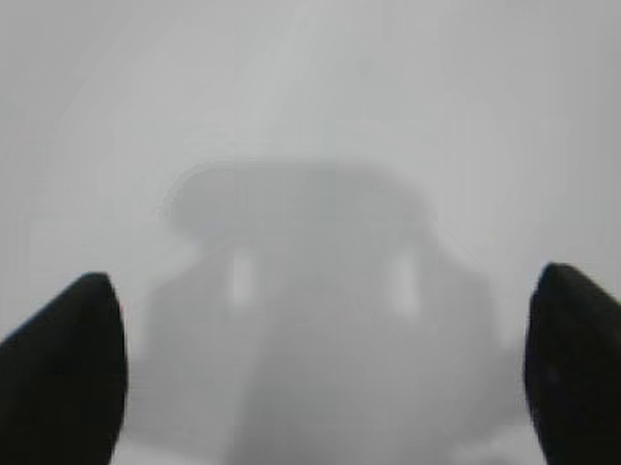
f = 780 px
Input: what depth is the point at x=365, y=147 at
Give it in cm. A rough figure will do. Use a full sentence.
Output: In this image, the depth of the point at x=365, y=147 is roughly 28 cm.
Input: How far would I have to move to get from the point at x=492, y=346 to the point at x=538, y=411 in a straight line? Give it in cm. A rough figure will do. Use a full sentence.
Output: From the point at x=492, y=346 to the point at x=538, y=411 it is 14 cm.
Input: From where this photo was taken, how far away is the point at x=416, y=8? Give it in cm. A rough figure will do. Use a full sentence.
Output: The point at x=416, y=8 lies at roughly 29 cm from the camera.
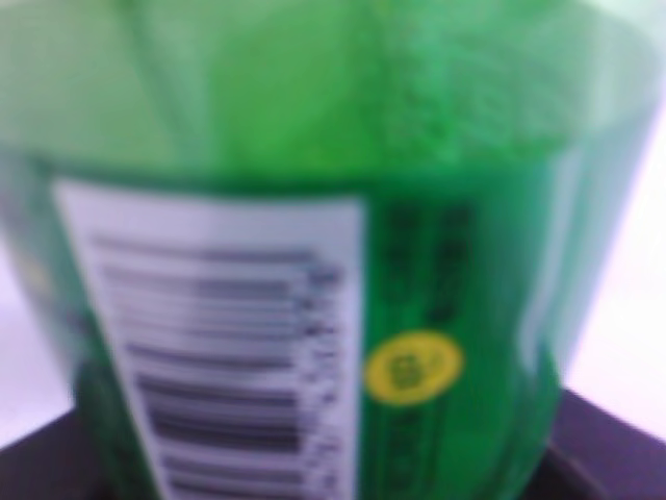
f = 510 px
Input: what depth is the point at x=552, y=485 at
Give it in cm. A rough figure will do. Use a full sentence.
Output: In this image, the depth of the point at x=552, y=485 is roughly 6 cm.
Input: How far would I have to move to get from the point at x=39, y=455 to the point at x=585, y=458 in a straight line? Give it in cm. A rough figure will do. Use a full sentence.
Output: From the point at x=39, y=455 to the point at x=585, y=458 it is 7 cm.
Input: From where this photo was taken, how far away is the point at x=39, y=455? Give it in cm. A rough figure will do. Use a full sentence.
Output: The point at x=39, y=455 lies at roughly 6 cm from the camera.
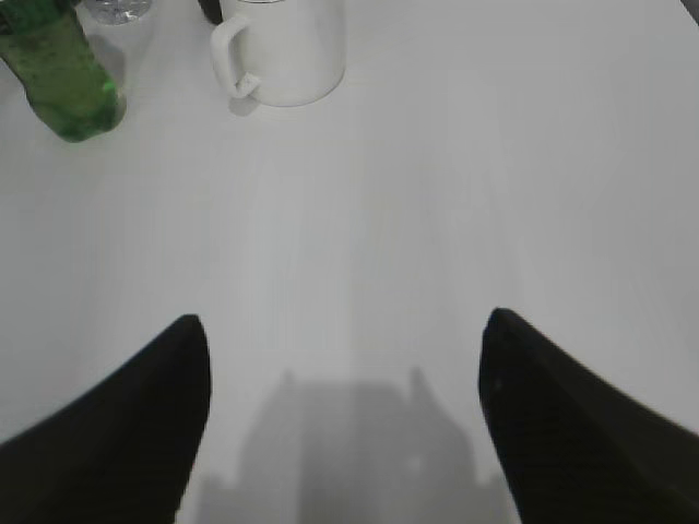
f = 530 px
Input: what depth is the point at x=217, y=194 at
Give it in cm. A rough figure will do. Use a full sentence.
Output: In this image, the depth of the point at x=217, y=194 is roughly 37 cm.
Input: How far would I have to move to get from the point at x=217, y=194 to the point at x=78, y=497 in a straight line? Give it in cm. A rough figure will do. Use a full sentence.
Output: From the point at x=217, y=194 to the point at x=78, y=497 it is 31 cm.
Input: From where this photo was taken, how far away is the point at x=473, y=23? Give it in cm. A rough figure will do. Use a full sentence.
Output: The point at x=473, y=23 lies at roughly 45 cm from the camera.
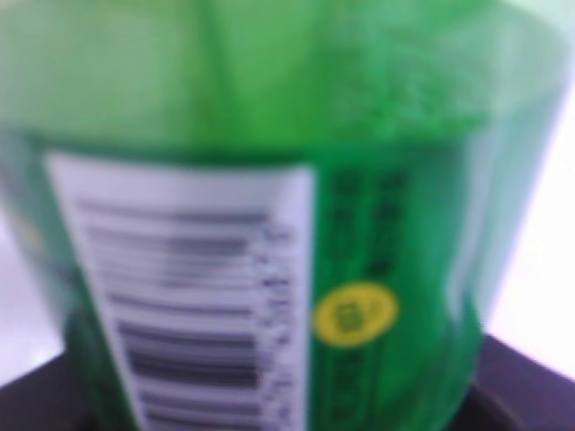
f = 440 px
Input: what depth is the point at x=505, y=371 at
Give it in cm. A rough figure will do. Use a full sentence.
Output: In this image, the depth of the point at x=505, y=371 is roughly 7 cm.
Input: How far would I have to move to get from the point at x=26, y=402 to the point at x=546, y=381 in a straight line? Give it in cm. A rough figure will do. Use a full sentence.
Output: From the point at x=26, y=402 to the point at x=546, y=381 it is 7 cm.
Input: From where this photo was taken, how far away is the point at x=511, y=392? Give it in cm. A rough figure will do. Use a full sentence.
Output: The point at x=511, y=392 lies at roughly 6 cm from the camera.
